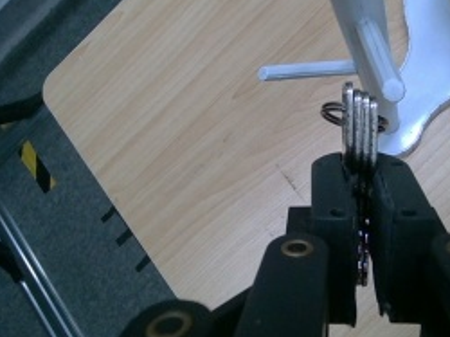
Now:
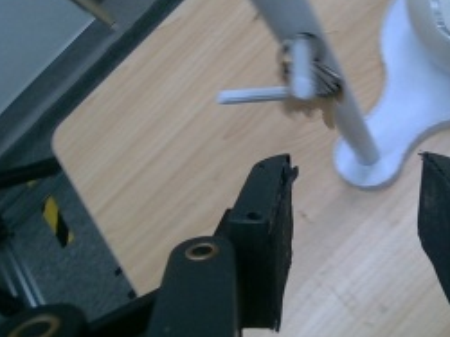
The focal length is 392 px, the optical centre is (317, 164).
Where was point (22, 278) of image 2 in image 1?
[4, 223]
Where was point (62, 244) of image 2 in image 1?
[43, 189]
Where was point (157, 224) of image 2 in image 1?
[165, 185]
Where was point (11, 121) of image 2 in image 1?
out of view
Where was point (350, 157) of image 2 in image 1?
hidden
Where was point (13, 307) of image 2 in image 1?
out of view
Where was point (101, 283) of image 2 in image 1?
[88, 229]
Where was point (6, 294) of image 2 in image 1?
out of view
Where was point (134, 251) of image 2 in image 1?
[141, 211]
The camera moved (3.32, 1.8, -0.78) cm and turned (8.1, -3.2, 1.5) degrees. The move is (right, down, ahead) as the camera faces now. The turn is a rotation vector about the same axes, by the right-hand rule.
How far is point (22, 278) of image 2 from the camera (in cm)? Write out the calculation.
Same point in image 1: (4, 223)
Lens distortion: small
With the camera's turn undone = (4, 223) rotated by (-8.1, 3.2, -1.5) degrees = (31, 285)
Disparity in x = 31 − 22 = 9 px, too small to triangulate
Depth by eye ≈ 119.5 cm
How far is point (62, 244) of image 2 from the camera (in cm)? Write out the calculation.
Same point in image 1: (43, 189)
Lens distortion: small
With the camera's turn undone = (43, 189) rotated by (-8.1, 3.2, -1.5) degrees = (71, 250)
Disparity in x = 71 − 62 = 9 px, too small to triangulate
Depth by eye ≈ 118.9 cm
